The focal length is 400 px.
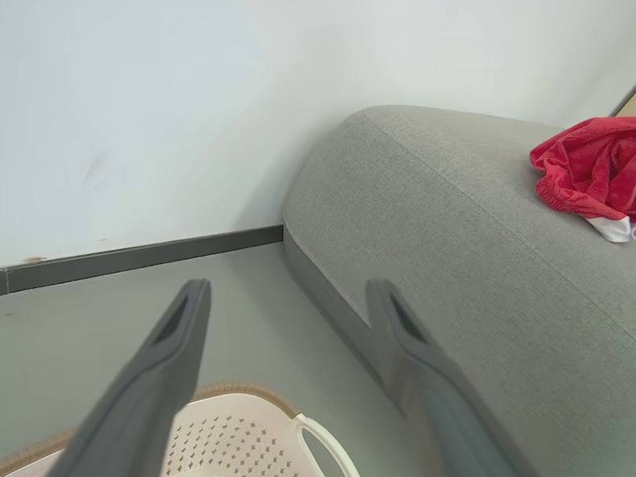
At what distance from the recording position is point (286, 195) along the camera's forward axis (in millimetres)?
697

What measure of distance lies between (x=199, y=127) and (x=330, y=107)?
0.209m

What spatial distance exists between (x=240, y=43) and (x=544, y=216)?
1.267 feet

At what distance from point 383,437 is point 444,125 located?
439 millimetres

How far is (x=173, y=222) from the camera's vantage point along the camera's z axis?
58.3cm

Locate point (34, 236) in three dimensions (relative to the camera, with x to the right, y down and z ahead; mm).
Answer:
(-343, -2, 455)

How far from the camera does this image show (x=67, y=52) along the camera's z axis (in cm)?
34.2

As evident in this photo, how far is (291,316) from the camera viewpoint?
0.655 meters

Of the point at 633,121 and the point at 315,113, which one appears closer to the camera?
the point at 633,121

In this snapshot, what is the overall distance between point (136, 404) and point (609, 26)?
51.19 inches

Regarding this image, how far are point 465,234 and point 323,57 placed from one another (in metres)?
0.293

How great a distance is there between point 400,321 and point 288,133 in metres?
0.535

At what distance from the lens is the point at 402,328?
86mm

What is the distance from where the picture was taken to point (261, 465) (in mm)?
392

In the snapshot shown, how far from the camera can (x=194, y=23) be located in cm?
39.2

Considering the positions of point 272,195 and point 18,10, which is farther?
point 272,195

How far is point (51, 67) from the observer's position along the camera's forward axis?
0.342 m

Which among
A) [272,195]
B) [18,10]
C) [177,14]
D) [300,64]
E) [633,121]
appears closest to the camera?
[18,10]

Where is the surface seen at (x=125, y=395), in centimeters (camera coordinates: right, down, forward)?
(-3.4, 2.8, 6.8)

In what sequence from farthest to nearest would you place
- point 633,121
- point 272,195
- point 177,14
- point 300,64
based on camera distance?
point 272,195 > point 300,64 > point 633,121 > point 177,14

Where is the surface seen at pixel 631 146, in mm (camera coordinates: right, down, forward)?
(327, -96, 420)

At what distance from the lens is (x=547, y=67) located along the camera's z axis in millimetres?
931

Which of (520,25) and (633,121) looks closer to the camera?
(633,121)
